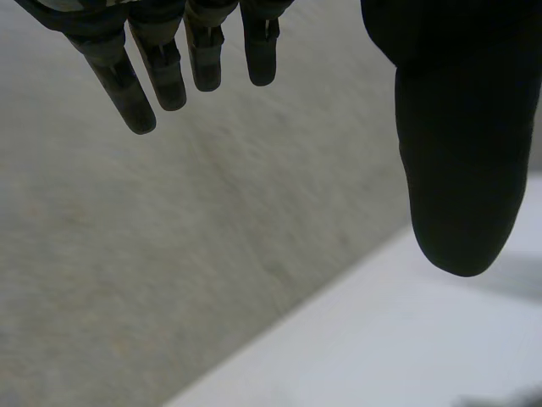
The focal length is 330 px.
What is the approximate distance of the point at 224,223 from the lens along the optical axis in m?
0.698

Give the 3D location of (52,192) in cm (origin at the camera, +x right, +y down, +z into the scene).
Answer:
(-39.4, -2.4, 59.4)

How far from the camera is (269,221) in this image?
2.402 ft

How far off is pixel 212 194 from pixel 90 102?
0.286m

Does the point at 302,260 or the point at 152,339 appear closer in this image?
the point at 152,339

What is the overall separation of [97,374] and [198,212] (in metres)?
0.352

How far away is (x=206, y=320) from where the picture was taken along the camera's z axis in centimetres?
68.0

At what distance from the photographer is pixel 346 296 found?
690mm

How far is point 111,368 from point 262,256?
35.7 centimetres

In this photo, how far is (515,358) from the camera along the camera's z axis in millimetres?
383

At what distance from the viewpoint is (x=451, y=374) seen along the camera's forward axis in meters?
0.399

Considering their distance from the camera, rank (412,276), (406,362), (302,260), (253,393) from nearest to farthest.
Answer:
(406,362), (253,393), (412,276), (302,260)

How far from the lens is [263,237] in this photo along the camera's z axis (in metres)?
0.727

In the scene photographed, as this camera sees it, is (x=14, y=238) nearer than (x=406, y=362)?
No

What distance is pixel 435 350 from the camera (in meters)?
0.444

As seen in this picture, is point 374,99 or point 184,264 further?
point 374,99

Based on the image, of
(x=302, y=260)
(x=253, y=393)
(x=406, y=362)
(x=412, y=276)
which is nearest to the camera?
(x=406, y=362)

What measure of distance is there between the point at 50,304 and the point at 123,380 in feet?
0.639

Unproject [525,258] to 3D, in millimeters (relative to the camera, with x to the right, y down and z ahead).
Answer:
(416, 85, 540)

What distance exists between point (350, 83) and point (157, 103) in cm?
46.0

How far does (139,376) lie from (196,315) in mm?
151

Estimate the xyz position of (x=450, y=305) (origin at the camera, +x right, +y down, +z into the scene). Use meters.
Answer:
(0.277, 0.154, 0.510)

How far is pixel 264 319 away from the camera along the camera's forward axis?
72.3cm
